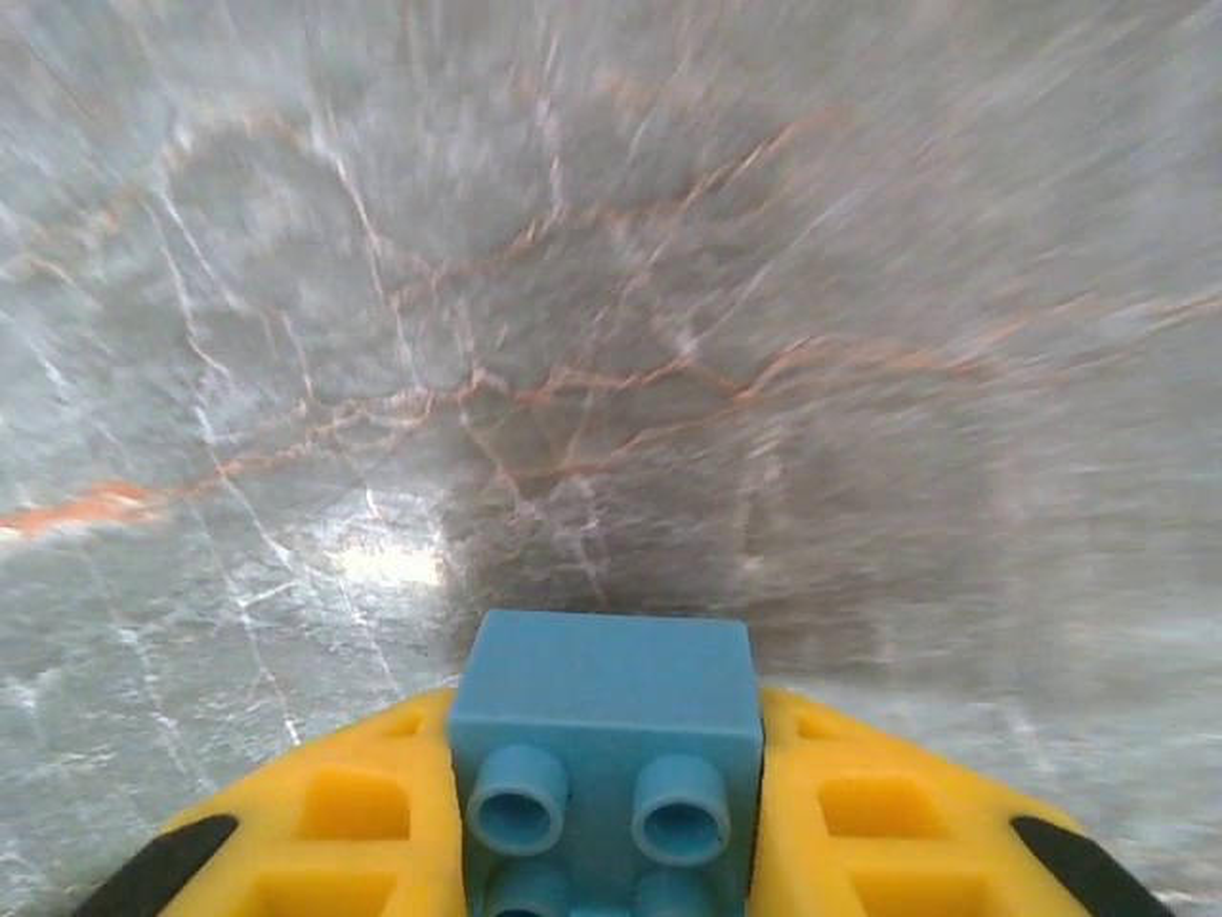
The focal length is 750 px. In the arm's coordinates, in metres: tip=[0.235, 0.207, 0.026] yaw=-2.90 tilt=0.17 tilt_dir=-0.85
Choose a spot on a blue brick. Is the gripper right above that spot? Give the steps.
Blue brick: pixel (604, 734)
Going straight down, the gripper lands at: (621, 733)
Gap right in the image ≈ 0.000 m
Gap up in the image ≈ 0.013 m
Image right, in the arm's axes = (cos(yaw), sin(yaw)) = (cos(-2.90), sin(-2.90)) = (-0.971, -0.239)
Image up, in the arm's axes = (-sin(yaw), cos(yaw)) = (0.239, -0.971)
Move = gap right × image right + gap up × image up = 0.000 × (-0.971, -0.239) + 0.013 × (0.239, -0.971) = (0.003, -0.013) m
Goal = tip + move = (0.235, 0.207) + (0.003, -0.013) = (0.238, 0.194) m
Distance to move = √(0.003² + (-0.013)²) = 0.013 m
Lined up (within 0.02 m)? 0.013 < 0.02, so yes
